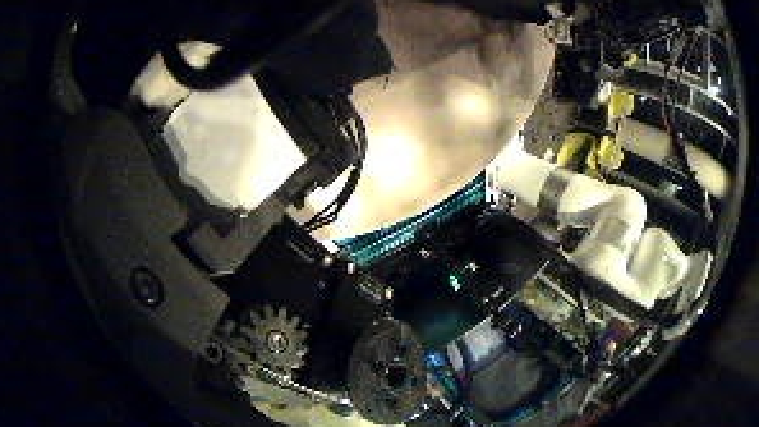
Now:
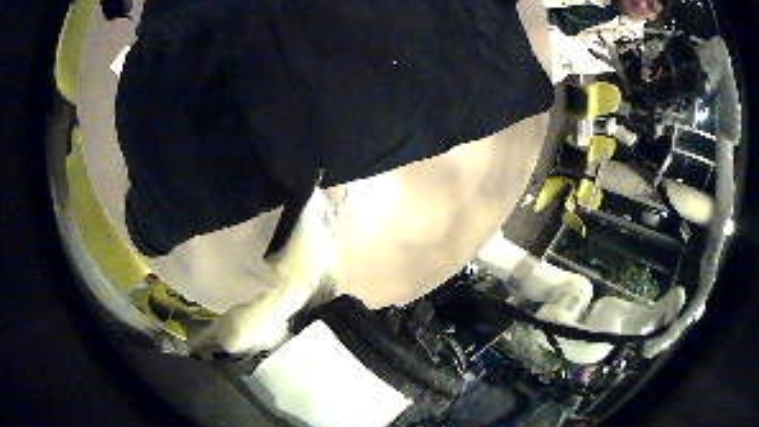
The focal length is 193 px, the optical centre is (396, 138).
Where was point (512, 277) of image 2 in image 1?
[541, 196]
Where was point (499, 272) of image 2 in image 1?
[525, 192]
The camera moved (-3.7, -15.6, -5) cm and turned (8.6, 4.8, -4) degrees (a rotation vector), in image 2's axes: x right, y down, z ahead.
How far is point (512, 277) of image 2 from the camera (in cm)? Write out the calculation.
Same point in image 1: (541, 196)
Lens distortion: too large to triangulate
Depth by eye: about 34.0 cm
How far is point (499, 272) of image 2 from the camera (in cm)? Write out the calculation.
Same point in image 1: (525, 192)
Lens distortion: too large to triangulate
Depth by eye: about 37.3 cm
